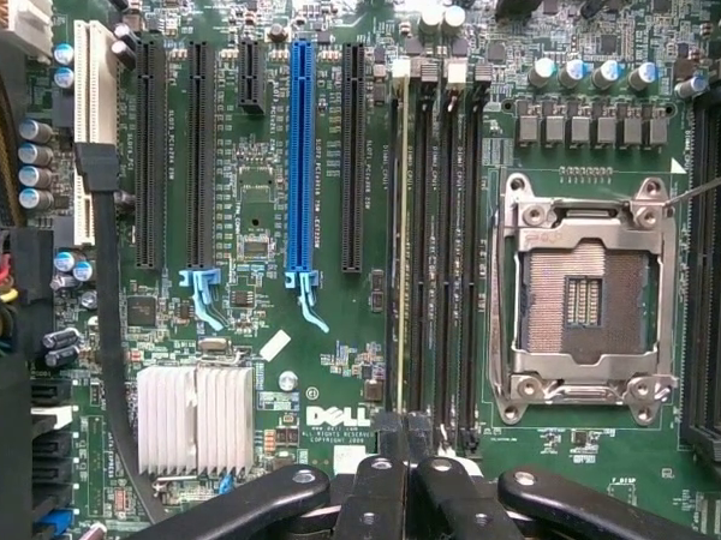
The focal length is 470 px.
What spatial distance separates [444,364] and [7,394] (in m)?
0.160

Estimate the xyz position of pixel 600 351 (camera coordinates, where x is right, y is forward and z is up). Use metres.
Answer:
(0.099, 0.192, -0.033)

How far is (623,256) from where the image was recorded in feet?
0.625

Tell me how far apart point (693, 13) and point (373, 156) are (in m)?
0.144

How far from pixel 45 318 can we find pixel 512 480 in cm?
18.7

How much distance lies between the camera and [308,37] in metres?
0.193

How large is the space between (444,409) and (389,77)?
0.138 metres

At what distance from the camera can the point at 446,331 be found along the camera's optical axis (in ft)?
0.634

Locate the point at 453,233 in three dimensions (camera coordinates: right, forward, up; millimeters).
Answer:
(38, 192, 15)

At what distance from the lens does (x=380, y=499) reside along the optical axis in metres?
0.093

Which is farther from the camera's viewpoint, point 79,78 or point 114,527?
point 114,527

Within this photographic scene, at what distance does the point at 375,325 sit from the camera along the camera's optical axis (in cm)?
19.6

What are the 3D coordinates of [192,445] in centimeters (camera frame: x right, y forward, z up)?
(-6.8, 19.2, -7.2)

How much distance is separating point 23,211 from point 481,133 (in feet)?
0.624

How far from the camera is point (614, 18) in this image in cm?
19.1

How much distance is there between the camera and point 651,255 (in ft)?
0.628

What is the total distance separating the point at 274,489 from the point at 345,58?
0.509 ft

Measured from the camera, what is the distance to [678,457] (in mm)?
196

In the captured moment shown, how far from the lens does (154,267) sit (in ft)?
0.615
